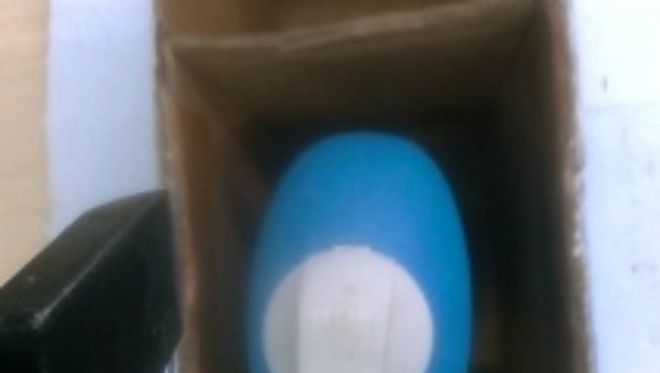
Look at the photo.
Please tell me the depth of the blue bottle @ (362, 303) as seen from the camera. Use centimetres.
The blue bottle @ (362, 303) sits about 12.1 centimetres away.

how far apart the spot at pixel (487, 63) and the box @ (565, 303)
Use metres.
Estimated: 0.083 metres.

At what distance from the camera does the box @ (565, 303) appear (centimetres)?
15.6 centimetres.

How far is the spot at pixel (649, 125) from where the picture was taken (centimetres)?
That's 31.2 centimetres.

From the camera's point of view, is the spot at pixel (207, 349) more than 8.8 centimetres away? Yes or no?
yes

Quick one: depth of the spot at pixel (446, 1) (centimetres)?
Close to 33.0 centimetres.

